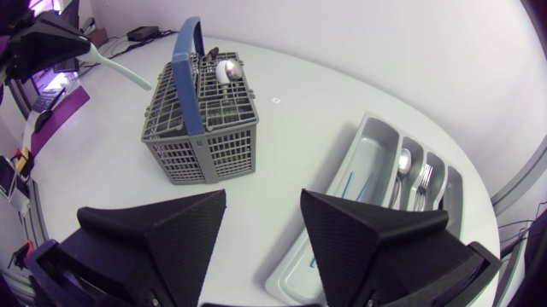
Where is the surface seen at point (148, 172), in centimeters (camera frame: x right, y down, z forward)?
(-21.4, 5.3, 30.6)

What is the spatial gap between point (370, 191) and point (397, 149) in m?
0.09

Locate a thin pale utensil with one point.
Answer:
(119, 70)

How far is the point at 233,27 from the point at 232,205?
68.6 centimetres

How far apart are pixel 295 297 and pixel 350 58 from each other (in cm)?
62.2

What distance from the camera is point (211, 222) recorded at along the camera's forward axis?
0.307 feet

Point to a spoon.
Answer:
[402,159]

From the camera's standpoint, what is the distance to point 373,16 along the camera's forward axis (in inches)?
15.68

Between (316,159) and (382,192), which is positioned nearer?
(382,192)

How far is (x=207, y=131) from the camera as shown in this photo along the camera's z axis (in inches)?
8.40

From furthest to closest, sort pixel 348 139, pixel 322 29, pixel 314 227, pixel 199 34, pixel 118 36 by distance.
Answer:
1. pixel 118 36
2. pixel 322 29
3. pixel 348 139
4. pixel 199 34
5. pixel 314 227

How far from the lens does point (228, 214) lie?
0.888 feet

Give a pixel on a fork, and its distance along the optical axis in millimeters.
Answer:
(425, 177), 290 millimeters

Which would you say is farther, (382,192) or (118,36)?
(118,36)

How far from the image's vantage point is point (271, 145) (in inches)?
14.18

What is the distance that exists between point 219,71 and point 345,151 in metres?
0.27

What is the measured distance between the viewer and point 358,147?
359 mm

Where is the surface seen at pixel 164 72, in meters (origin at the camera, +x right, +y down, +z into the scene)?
(-0.188, -0.134, 0.310)

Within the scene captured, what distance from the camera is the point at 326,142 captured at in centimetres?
36.9

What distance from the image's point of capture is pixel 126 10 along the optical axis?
89.5 centimetres
